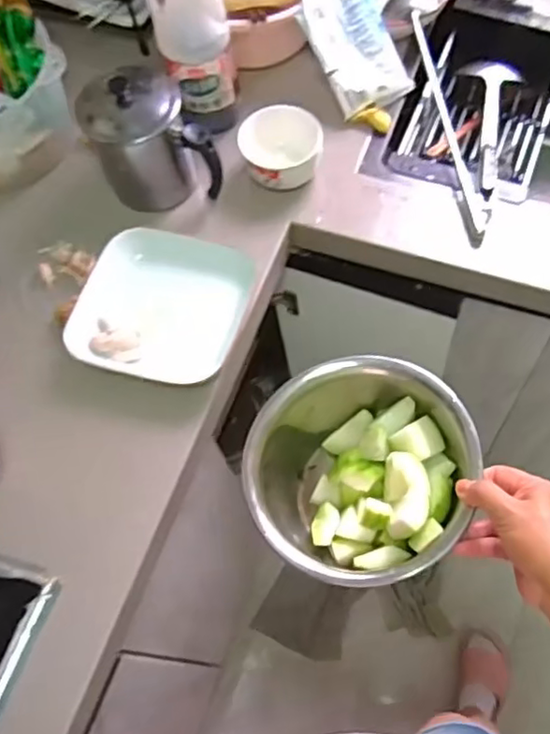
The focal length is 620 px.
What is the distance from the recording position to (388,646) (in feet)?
4.170

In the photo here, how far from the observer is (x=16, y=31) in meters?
0.893

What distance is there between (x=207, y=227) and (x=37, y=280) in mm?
227

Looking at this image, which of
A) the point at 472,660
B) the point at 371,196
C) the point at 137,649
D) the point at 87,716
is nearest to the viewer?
the point at 87,716

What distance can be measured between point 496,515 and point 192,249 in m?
0.522

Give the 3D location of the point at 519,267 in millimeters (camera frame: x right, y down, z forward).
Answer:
(318, -125, 797)

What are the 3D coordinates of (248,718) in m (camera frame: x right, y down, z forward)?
(-0.054, 0.697, 1.156)

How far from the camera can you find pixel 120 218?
0.912 meters

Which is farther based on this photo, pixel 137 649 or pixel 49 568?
pixel 137 649

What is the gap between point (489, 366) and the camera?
102.2 centimetres

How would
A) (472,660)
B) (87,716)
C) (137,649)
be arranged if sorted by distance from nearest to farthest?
(87,716)
(137,649)
(472,660)

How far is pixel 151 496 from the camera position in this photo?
27.31 inches

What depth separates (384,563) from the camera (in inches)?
19.64

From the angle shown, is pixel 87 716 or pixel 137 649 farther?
pixel 137 649

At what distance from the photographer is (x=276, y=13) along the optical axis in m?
0.903

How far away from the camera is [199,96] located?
88.5 cm

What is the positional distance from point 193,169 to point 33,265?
236 millimetres

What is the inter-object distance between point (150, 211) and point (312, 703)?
1.010 meters

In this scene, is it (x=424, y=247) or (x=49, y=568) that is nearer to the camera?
(x=49, y=568)

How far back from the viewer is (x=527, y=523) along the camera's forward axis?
1.358 feet

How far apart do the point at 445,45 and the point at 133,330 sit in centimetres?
67.2

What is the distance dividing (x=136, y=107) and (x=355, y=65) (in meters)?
0.302

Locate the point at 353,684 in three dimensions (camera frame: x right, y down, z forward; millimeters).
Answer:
(170, 702, 1269)
